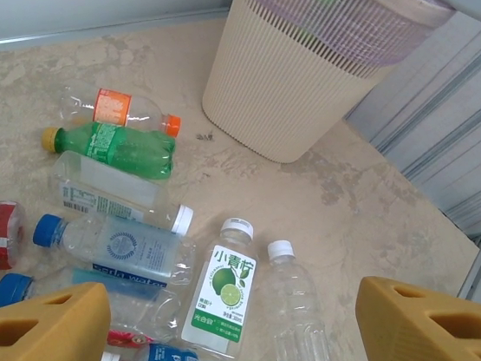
Once the picture is given a quarter turn to the right, is the green bottle at (117,144) positioned lower or higher than the lime-label bottle at (226,281)?
Answer: Higher.
In a top-bottom mirrored copy of this photo, which side shows the blue-capped bottle at (109,245), right or left?
Answer: Left.
Sliding the lime-label bottle at (226,281) straight sideways in the image until it meets the blue-capped bottle at (109,245), which direction would it travel: right or left?
Answer: Left.
